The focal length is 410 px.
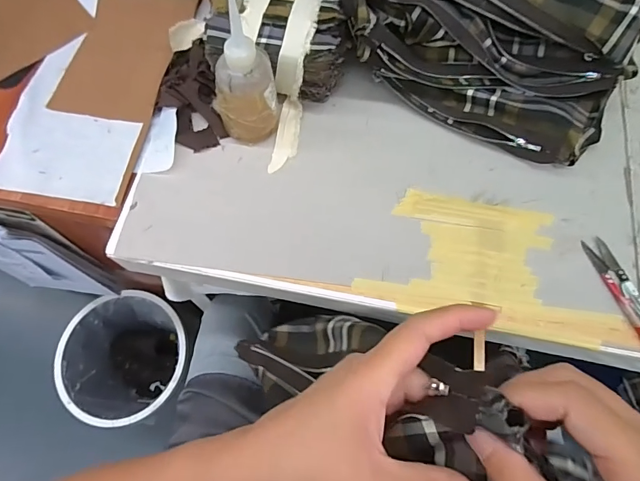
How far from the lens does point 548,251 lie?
43.6 centimetres

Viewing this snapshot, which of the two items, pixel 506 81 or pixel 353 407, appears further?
pixel 506 81

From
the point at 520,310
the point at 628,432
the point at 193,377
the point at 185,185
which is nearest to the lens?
the point at 628,432

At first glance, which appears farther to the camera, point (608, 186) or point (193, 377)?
point (193, 377)

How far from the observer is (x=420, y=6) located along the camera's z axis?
436 mm

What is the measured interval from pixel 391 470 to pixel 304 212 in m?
0.294

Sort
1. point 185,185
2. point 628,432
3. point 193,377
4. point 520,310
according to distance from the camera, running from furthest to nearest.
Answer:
point 193,377 > point 185,185 > point 520,310 > point 628,432

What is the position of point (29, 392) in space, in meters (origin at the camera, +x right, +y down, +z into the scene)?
(-0.911, 0.474, 1.281)

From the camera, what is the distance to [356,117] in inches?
19.51

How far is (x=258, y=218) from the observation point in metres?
0.450

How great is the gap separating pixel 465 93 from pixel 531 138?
0.091 meters

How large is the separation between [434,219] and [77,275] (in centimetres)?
60.6

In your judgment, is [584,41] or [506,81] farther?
[506,81]

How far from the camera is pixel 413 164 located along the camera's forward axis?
0.470 meters

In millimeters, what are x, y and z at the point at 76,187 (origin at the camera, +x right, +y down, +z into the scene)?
(-274, -60, 454)

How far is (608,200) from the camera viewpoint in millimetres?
455

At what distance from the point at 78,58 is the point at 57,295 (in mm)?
1026

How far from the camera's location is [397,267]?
428mm

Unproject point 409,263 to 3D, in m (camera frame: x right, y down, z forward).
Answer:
(0.091, 0.023, 0.429)

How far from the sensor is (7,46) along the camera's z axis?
1.733 ft

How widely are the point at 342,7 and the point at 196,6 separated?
228 millimetres

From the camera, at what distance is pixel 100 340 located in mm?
923

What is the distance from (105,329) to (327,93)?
73.7 centimetres
